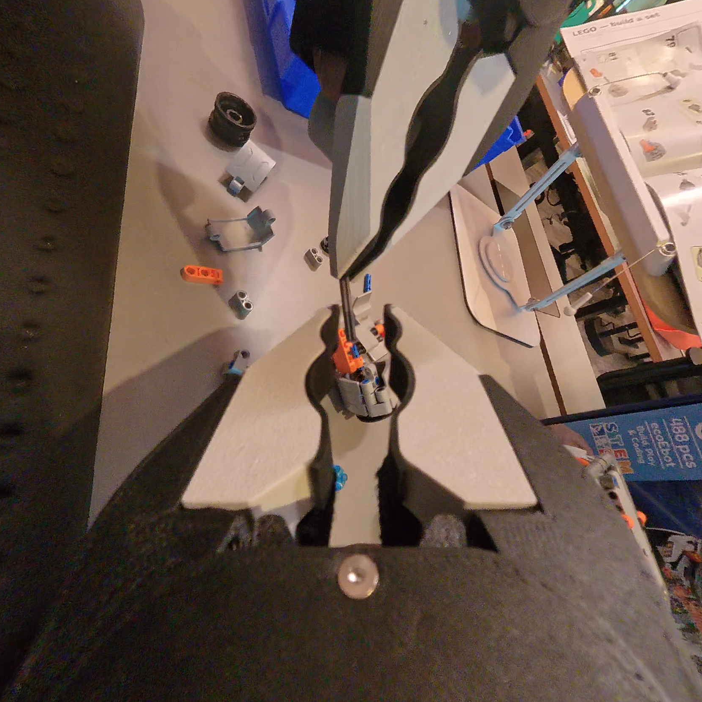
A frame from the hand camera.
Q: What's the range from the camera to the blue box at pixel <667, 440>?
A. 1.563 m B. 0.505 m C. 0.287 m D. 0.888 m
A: C.
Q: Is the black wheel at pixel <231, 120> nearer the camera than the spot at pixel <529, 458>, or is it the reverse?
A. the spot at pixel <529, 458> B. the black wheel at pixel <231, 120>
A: A.
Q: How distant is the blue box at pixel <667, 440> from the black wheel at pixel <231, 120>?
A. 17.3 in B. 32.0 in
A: A.
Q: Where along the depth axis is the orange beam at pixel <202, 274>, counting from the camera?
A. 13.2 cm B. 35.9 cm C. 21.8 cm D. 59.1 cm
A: C.
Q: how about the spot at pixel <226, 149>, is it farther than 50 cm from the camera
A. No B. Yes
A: A.
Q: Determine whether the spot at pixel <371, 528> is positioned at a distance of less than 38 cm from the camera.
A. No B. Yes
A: B.
